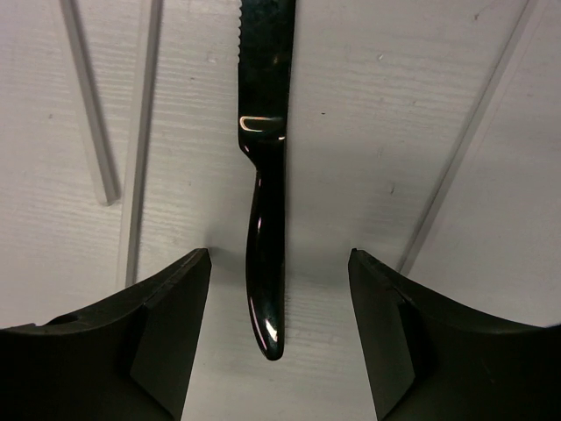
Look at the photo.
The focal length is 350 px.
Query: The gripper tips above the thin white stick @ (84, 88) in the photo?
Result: No.
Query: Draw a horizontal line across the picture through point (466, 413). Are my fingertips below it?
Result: No.
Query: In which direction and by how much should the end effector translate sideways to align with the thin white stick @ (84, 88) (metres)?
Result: About 0.072m left, I think.
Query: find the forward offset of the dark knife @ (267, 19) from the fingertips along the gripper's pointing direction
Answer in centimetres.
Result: I'd say 4.5cm.
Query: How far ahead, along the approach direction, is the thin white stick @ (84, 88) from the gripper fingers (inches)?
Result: The thin white stick @ (84, 88) is 1.4in ahead.
